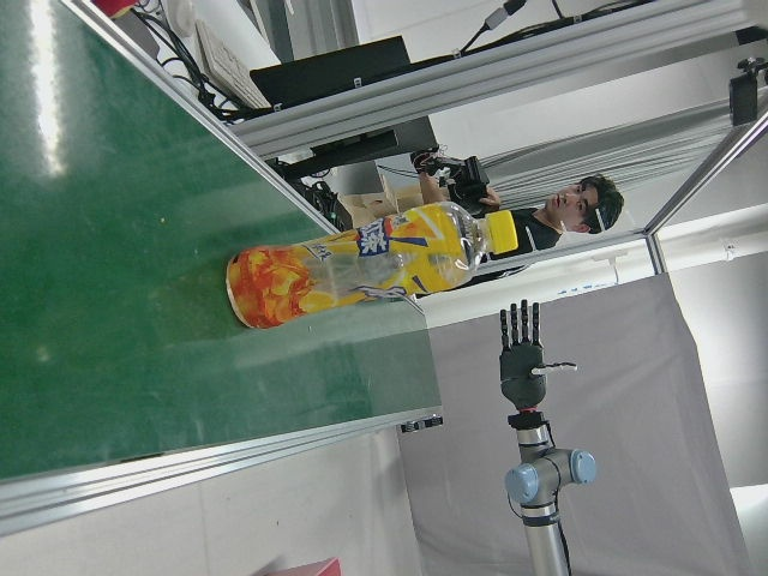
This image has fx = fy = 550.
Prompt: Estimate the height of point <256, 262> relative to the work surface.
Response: Its height is 1.0 inches.

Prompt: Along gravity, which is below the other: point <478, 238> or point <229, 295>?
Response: Point <229, 295> is lower.

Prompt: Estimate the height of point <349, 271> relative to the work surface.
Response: It's 3.6 inches up.

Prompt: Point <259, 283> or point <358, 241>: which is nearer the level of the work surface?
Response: Point <259, 283> is lower.

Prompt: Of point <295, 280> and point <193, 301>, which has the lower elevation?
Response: It's point <193, 301>.

